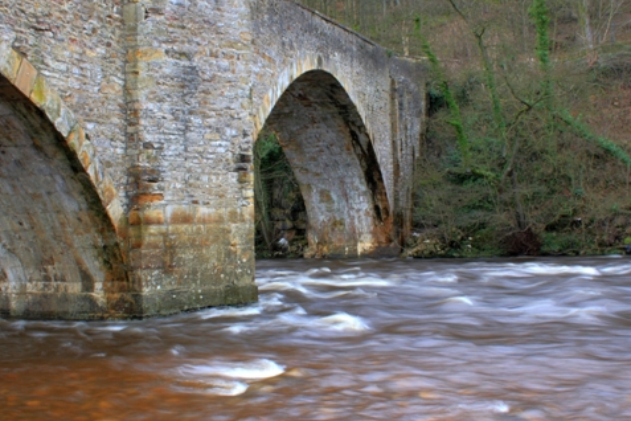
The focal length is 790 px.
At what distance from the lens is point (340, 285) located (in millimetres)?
12561

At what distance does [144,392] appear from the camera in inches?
206

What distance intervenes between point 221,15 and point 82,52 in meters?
1.76

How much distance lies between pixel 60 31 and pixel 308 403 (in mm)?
4880

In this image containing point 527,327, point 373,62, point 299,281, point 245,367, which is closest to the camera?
point 245,367

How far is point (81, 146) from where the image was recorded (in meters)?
8.03

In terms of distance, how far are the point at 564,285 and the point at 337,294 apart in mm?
3190

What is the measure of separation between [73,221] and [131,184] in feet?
2.50

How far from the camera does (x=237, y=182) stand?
927 cm

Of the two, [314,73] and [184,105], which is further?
[314,73]

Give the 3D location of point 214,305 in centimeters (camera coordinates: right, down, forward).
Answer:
(-116, 109, 907)

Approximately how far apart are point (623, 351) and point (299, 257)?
13145 millimetres

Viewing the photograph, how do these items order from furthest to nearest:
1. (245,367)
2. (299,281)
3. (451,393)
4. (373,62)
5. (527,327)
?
(373,62) → (299,281) → (527,327) → (245,367) → (451,393)

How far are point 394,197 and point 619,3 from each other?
353 inches

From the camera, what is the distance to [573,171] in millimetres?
17291

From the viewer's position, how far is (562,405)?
15.2ft

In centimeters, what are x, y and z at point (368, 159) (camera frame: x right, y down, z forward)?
(117, -113, 1749)

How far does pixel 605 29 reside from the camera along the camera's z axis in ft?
71.3

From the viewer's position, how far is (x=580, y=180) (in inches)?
678

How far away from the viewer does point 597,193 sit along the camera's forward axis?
1675 centimetres

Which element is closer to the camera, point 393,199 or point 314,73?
point 314,73

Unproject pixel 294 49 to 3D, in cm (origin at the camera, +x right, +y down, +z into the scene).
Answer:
(-33, -253, 1245)
